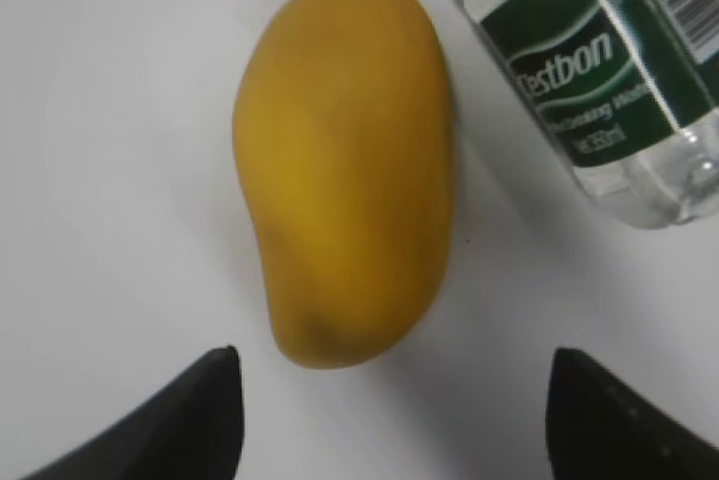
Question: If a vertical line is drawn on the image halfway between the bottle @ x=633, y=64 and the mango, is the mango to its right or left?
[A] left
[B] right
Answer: A

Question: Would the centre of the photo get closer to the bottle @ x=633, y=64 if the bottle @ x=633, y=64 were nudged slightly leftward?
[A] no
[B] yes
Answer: B

